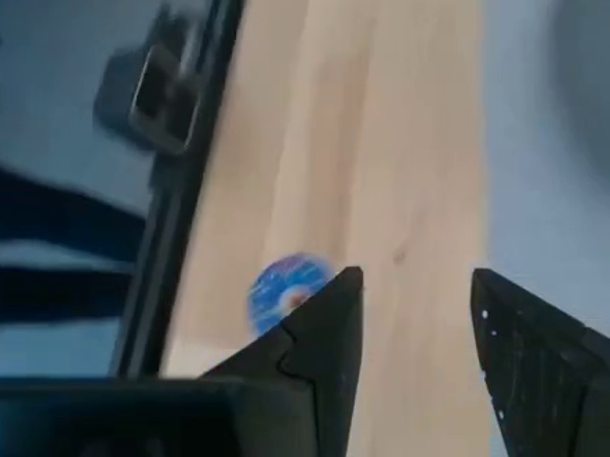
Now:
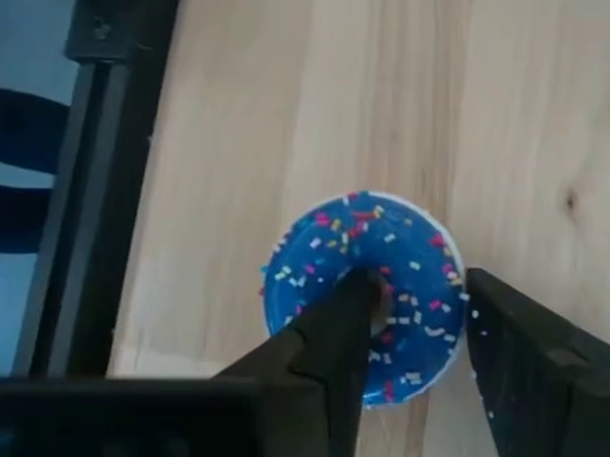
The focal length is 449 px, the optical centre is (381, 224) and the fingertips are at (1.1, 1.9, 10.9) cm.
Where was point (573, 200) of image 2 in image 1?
[401, 258]
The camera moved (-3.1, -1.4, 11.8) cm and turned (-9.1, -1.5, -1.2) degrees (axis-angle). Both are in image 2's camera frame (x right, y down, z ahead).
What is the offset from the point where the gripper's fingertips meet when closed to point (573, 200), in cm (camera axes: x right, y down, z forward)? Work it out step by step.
Match in image 1: (401, 258)
Lens distortion: small
Without the rotation = (401, 258) rotated by (9.1, 1.5, 1.2) degrees = (413, 187)
Shift in x = 413 - 573 = -160 px
Pixels from centre = 413 - 381 = 32 px
Depth = (focal length · move right - pixels from centre · move ahead) / shift = (449 · (-3.1) - 32 · 11.8) / (-160) = (-1391.9 - 377.6) / (-160) = -1769.5 / (-160) = 11.1 cm
Right of the camera = (x - centre x) · depth / focal length = (573 - 381) · 11.1 / 449 = 4.7 cm
Down from the camera = (y - centre y) · depth / focal length = (200 - 224) · 11.1 / 449 = -0.6 cm
From the fingertips = (right, down, depth) - fingertips = (4.7, -0.6, 11.1) - (1.1, 1.9, 10.9) = (3.6, -2.5, 0.2) cm
Would the fingertips close on that exact spot? no
